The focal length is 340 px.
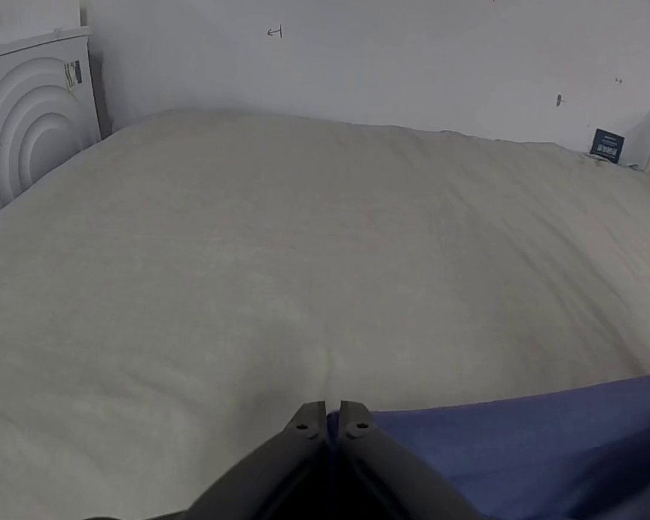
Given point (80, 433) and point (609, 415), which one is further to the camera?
point (80, 433)

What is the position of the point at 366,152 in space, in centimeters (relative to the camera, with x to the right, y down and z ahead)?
(9.1, -23.4, 71.2)

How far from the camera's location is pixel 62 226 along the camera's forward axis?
425 millimetres

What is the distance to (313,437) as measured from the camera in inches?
3.40

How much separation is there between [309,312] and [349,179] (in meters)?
0.328

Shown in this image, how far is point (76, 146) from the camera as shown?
2.685ft

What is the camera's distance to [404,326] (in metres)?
0.324

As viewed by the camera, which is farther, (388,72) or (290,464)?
(388,72)

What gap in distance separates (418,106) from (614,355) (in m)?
0.938

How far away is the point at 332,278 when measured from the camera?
14.70 inches

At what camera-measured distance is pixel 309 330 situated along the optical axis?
0.314 metres

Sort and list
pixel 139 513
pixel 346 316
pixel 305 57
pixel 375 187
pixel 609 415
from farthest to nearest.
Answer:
pixel 305 57, pixel 375 187, pixel 346 316, pixel 139 513, pixel 609 415

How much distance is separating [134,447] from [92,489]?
0.049m

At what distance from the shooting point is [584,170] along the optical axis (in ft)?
2.662

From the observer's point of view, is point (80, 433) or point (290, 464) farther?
point (80, 433)

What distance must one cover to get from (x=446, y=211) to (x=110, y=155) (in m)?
0.717

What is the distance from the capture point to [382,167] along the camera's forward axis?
2.130ft

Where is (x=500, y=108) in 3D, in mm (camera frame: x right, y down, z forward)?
(597, -517, 983)

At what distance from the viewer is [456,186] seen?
0.599 metres

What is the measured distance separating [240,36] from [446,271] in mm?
949

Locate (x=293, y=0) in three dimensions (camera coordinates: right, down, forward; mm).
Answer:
(-98, -770, 817)

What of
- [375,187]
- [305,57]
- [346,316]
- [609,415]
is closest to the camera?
[609,415]

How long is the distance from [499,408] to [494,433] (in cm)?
1.2
